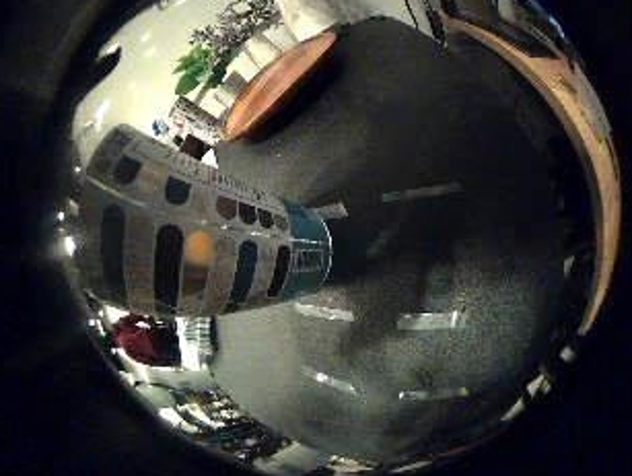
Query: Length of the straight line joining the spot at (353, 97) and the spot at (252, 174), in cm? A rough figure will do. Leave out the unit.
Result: 16
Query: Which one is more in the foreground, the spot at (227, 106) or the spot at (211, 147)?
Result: spot at (227, 106)
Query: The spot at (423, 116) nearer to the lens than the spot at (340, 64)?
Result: yes
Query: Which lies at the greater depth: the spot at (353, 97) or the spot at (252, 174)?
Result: spot at (252, 174)
